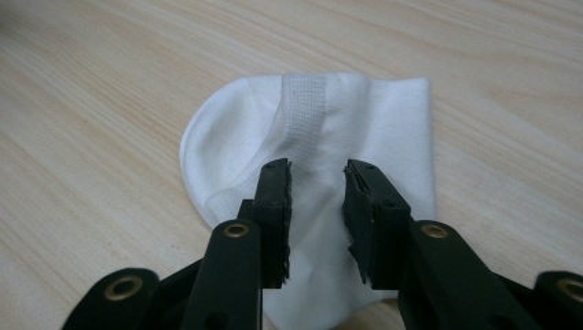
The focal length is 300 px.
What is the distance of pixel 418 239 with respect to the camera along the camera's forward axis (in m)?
0.063

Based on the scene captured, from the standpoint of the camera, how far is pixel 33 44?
16.4cm

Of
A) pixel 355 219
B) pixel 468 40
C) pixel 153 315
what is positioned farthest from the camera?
pixel 468 40

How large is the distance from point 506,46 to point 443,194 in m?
0.080

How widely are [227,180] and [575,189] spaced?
0.129 metres

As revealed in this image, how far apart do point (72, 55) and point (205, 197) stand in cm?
12.5

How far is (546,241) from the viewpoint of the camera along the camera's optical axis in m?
0.107

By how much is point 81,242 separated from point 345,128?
116 millimetres

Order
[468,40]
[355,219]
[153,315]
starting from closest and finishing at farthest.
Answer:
[153,315]
[355,219]
[468,40]

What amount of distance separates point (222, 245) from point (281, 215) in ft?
0.048

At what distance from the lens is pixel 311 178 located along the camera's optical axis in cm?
9.5

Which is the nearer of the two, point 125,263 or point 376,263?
point 376,263

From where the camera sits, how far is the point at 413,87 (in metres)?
0.101

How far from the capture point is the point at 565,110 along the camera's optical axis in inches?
4.84

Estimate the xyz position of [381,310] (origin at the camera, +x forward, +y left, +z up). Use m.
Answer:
(0.090, -0.027, -0.044)

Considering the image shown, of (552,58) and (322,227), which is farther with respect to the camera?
(552,58)

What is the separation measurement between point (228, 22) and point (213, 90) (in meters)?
0.041

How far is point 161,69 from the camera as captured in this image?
0.150m

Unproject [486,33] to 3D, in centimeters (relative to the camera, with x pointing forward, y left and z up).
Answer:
(13.9, -9.2, 6.2)

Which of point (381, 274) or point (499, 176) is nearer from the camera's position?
point (381, 274)

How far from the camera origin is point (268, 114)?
107 mm

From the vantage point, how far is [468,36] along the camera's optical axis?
140 millimetres

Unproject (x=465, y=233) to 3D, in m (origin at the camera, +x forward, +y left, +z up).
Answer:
(0.111, -0.065, -0.025)
